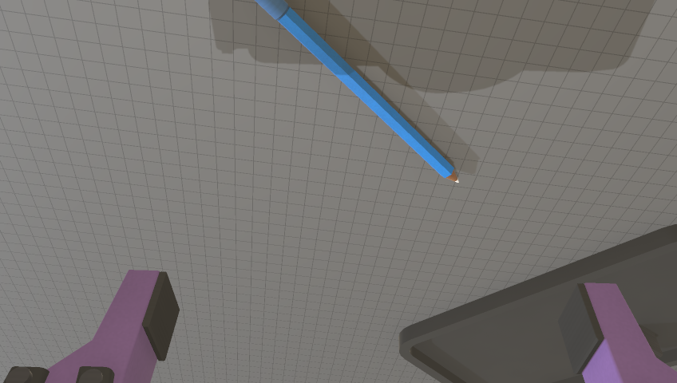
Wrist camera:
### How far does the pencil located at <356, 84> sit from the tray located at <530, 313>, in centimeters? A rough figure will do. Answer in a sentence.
Measured point to point, the tray located at <530, 313> and the pencil located at <356, 84> are 23 centimetres apart.

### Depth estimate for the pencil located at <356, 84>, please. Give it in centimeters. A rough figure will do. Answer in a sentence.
The camera sees the pencil located at <356, 84> at a depth of 24 centimetres.

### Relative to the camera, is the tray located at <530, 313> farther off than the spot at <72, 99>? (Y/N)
Y

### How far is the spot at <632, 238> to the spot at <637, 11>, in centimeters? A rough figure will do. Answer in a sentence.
The 3D distance between the spot at <632, 238> and the spot at <637, 11> comes to 15 centimetres.

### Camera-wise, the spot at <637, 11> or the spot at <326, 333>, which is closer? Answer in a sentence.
Of the spot at <637, 11> and the spot at <326, 333>, the one in front from the camera's view is the spot at <637, 11>.

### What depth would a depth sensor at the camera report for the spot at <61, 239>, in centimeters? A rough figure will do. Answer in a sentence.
In this image, the depth of the spot at <61, 239> is roughly 34 centimetres.

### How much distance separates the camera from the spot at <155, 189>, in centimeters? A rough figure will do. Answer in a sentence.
The spot at <155, 189> sits 31 centimetres from the camera.

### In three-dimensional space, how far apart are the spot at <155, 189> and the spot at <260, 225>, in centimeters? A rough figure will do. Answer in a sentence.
The vector from the spot at <155, 189> to the spot at <260, 225> has a length of 6 centimetres.

